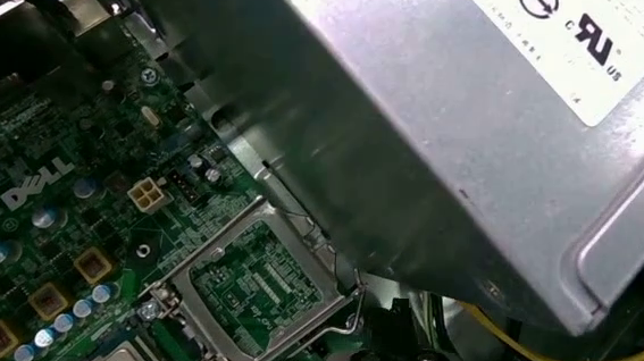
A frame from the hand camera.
If this photo were cropped to just its left half, would most of the grey power supply box at (454, 76) survive the crop?
no
Suppose the image is mirrored so that its top and bottom trade places. Is the grey power supply box at (454, 76) then on the left or right side?
right
